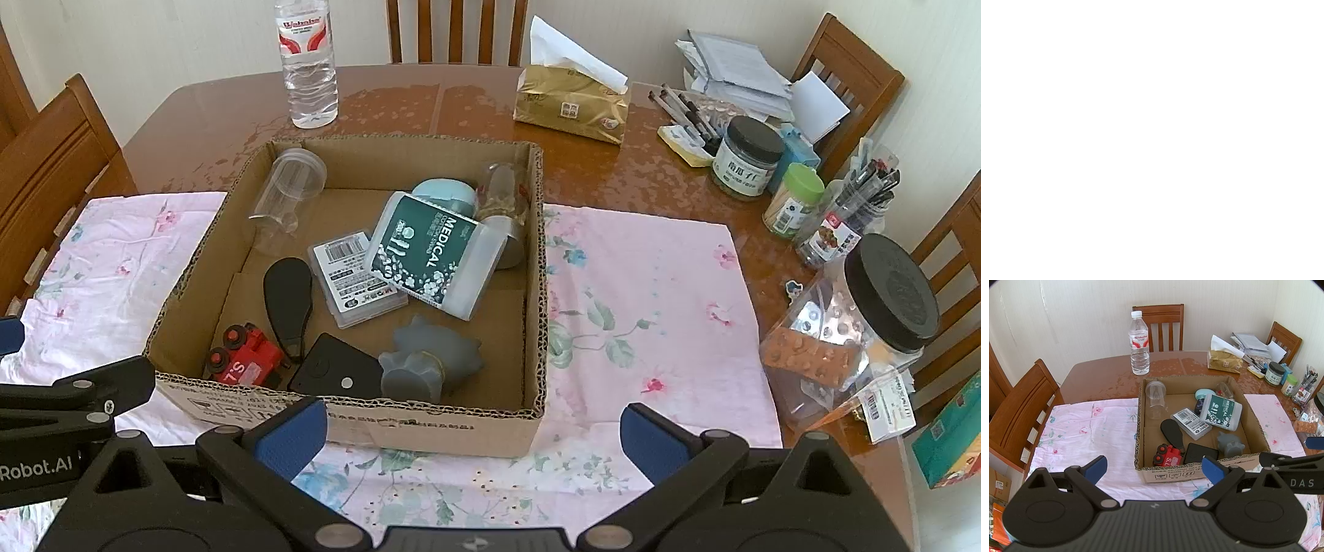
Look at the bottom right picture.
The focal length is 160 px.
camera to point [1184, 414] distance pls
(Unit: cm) About 37 cm.
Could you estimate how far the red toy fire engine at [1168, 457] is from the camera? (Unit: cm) Somewhere near 28 cm.
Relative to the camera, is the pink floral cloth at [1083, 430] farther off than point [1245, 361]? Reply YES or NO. NO
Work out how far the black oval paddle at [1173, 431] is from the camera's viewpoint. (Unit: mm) Depth: 330 mm.
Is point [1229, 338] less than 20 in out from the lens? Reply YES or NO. NO
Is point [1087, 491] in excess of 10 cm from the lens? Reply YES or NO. NO
